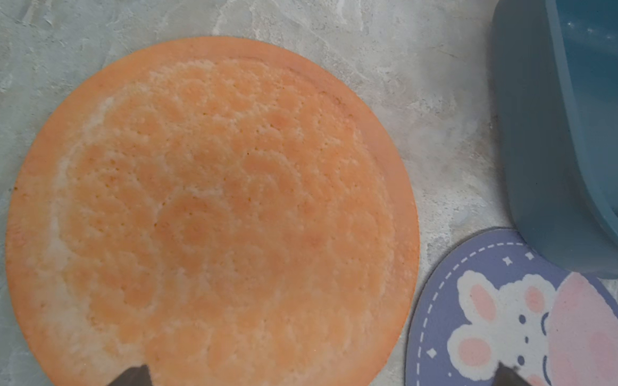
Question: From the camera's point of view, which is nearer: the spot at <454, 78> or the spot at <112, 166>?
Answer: spot at <112, 166>

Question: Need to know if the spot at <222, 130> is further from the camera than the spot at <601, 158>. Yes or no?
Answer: no

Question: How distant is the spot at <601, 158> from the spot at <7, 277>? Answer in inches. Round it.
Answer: 15

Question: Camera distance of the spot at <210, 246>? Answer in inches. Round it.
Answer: 7

